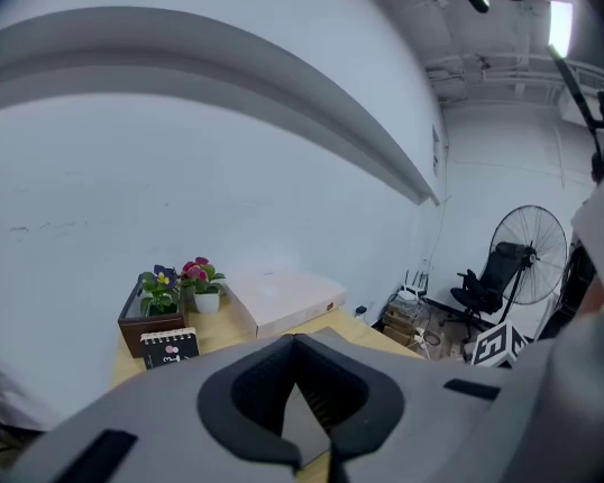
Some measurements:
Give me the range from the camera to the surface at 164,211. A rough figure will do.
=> 36 centimetres
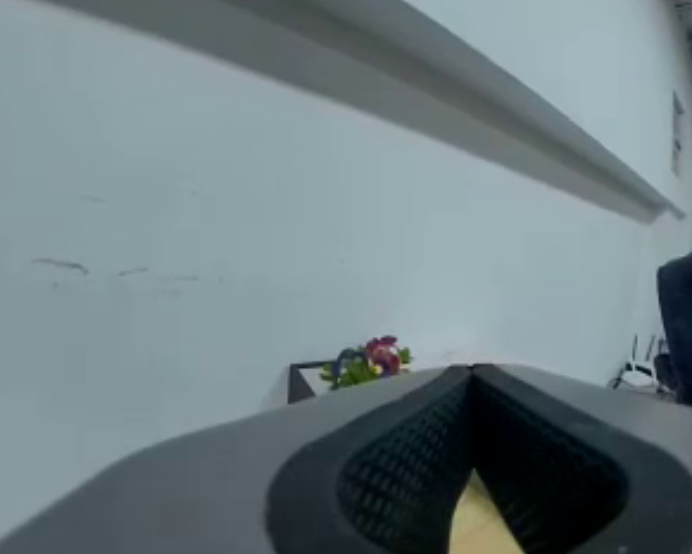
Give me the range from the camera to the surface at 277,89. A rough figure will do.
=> 57 centimetres
